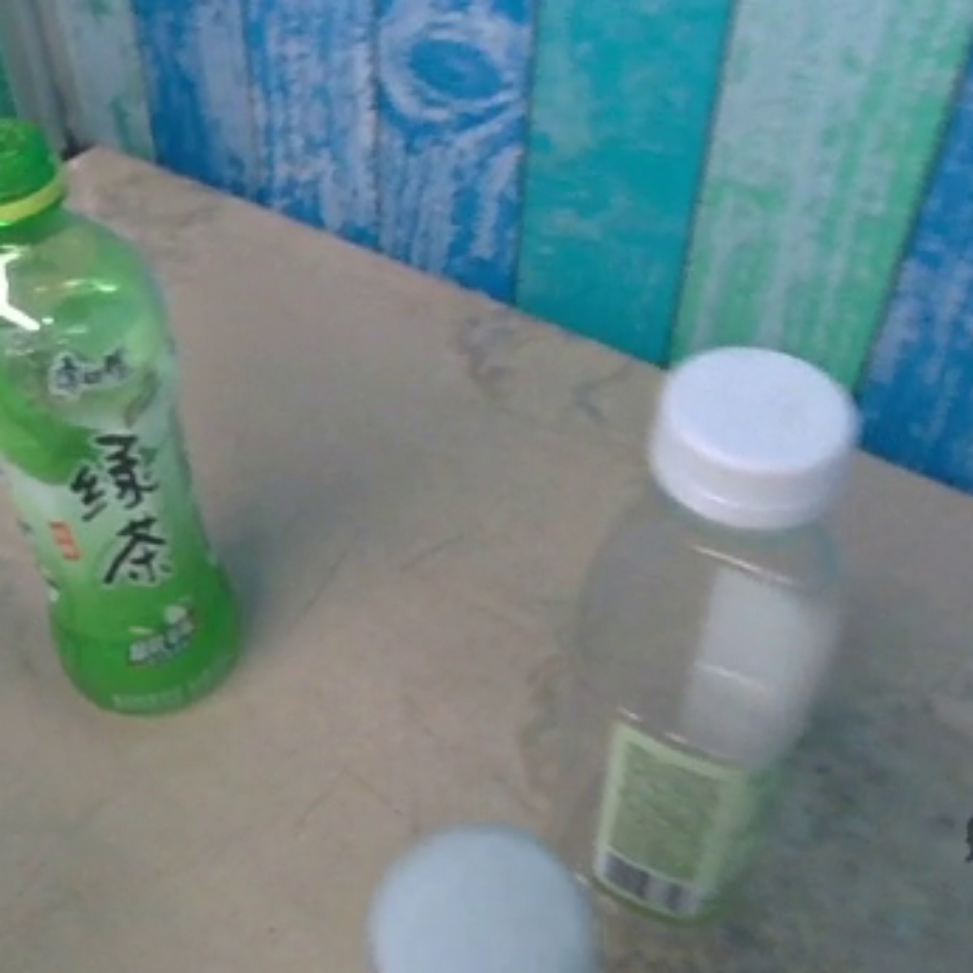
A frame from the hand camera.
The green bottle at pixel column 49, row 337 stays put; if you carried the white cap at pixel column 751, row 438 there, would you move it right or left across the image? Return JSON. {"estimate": "left"}
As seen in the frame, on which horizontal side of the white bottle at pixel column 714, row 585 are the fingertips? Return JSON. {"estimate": "left"}
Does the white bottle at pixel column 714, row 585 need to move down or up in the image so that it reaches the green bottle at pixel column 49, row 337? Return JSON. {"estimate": "up"}
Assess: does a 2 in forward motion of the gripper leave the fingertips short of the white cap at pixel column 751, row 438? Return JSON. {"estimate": true}
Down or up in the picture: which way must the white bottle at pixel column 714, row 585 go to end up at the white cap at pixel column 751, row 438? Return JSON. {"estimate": "up"}
